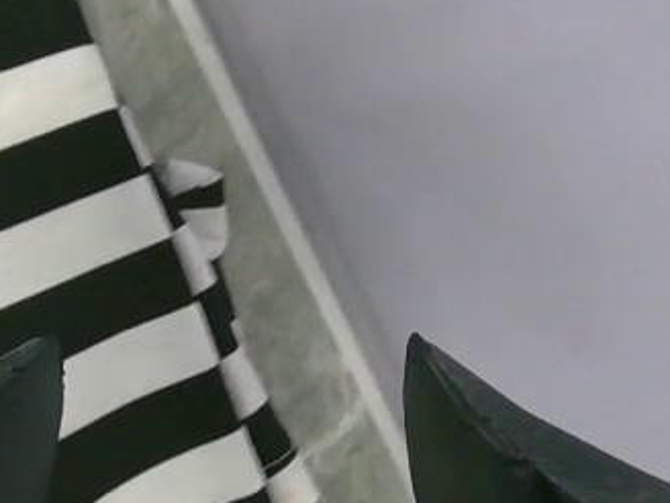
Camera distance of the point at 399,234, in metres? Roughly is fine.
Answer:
About 0.26 metres.
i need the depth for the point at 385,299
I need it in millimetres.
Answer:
Roughly 282 millimetres from the viewpoint.
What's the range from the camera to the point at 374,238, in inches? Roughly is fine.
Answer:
Roughly 11 inches from the viewpoint.
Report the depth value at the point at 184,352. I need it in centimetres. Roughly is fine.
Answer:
The camera is 22 centimetres from the point at 184,352.
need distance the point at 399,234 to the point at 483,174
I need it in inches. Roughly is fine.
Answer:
Roughly 2 inches.
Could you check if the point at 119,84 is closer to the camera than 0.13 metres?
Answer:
no
